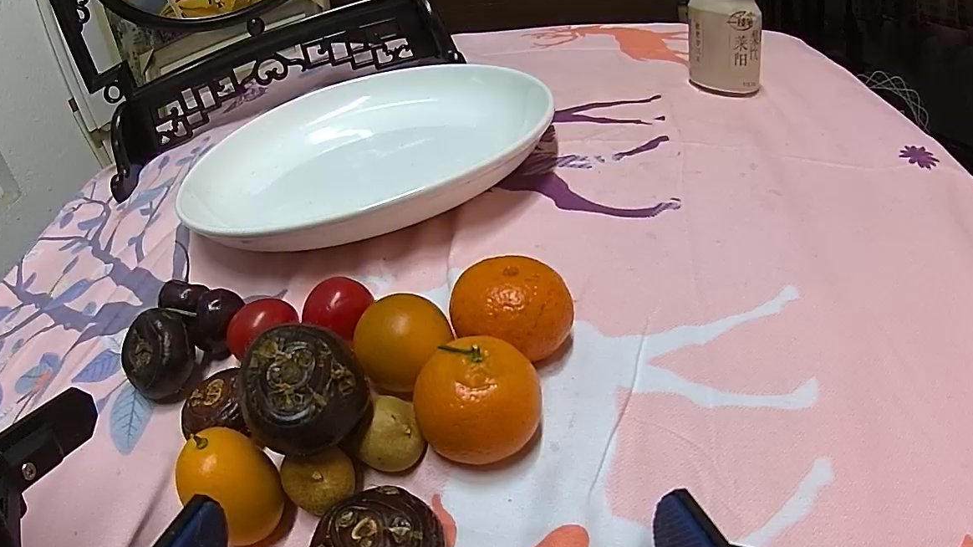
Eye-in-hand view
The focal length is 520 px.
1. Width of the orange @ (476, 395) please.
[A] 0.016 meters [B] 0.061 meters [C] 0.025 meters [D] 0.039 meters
[D] 0.039 meters
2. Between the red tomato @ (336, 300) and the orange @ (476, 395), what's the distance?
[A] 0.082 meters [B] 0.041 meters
[A] 0.082 meters
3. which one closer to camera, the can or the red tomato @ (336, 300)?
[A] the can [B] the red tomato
[B] the red tomato
